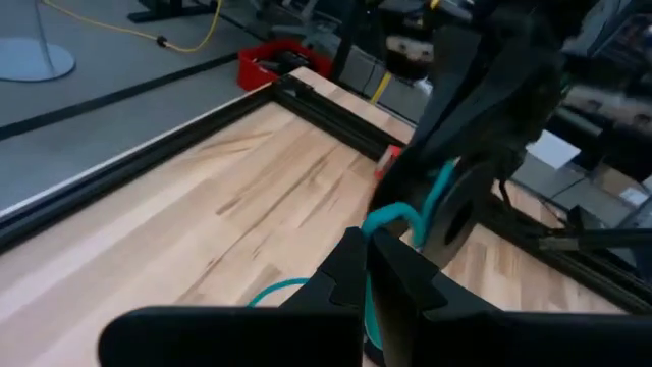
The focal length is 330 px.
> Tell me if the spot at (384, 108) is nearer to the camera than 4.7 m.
Yes.
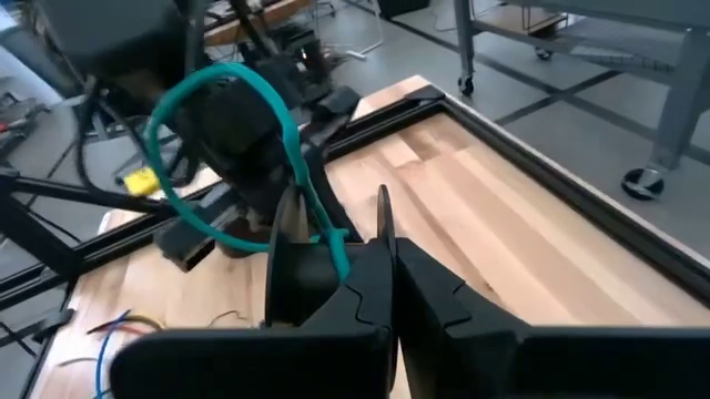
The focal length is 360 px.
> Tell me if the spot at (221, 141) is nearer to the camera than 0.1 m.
No.
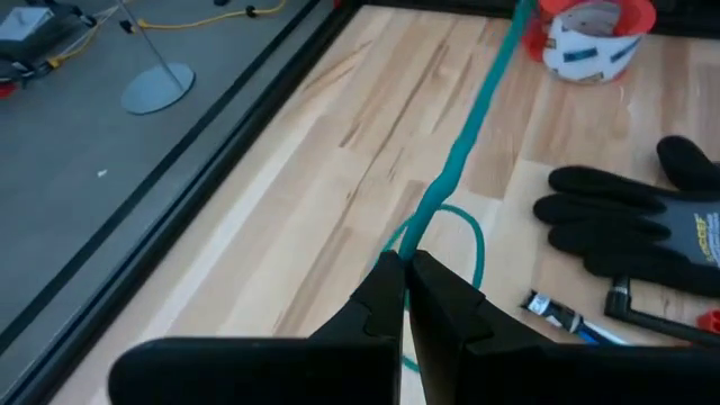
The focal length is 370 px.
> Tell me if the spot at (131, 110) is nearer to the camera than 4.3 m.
Yes.
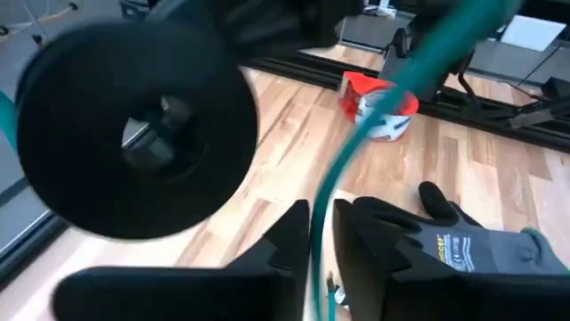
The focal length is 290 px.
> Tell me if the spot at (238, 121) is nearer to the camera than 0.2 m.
Yes.
